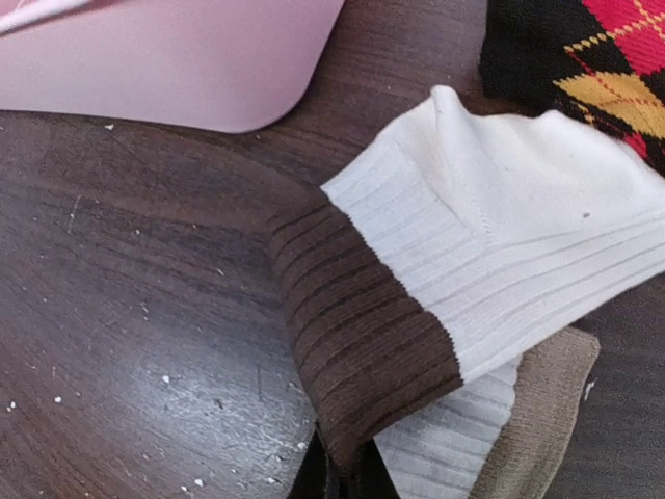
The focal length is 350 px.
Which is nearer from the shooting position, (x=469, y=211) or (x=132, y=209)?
(x=469, y=211)

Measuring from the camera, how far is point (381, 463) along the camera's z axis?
68mm

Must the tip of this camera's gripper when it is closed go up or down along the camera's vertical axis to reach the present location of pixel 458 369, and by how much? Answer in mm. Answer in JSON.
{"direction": "up", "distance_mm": 22}

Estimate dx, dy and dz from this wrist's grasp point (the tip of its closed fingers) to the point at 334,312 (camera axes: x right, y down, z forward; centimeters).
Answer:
(-0.3, -3.7, 0.4)

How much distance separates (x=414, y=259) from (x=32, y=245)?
0.599 feet

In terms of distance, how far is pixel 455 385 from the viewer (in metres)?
0.086

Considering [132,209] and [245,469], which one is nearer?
[245,469]

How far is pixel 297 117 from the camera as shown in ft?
0.400

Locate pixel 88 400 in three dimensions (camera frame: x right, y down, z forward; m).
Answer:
(-0.107, 0.066, 0.116)

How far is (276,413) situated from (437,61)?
13.8cm

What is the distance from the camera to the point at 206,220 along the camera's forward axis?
12.0 centimetres

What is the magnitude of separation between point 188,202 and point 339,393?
86 millimetres

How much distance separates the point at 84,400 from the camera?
0.381 ft

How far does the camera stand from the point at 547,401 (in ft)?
0.299

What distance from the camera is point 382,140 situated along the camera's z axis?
0.109m

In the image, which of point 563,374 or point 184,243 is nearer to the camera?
point 563,374

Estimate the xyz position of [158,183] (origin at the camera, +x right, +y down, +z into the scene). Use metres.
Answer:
(-0.071, -0.025, 0.126)

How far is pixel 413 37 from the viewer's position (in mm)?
122

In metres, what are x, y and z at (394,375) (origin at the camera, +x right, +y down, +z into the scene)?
(0.015, 0.033, 0.086)

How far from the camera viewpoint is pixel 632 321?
9.2 centimetres

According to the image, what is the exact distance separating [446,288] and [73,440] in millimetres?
173

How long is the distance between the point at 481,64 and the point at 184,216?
4.86 inches

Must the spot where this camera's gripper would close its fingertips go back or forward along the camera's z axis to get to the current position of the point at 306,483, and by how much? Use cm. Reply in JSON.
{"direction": "back", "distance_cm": 3.1}

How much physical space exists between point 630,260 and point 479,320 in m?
0.061

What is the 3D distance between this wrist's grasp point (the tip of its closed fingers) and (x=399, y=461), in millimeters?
21
